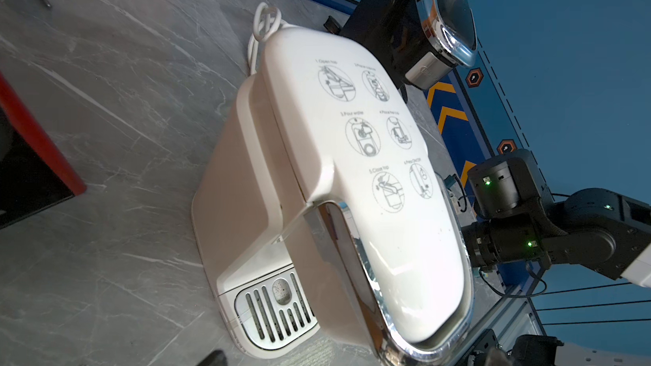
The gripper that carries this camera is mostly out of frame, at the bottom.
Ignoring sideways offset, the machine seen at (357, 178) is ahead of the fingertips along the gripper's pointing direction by 0.065 meters.
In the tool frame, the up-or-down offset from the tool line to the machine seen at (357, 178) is 0.042 meters up.
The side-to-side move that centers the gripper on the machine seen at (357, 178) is 0.001 meters left.
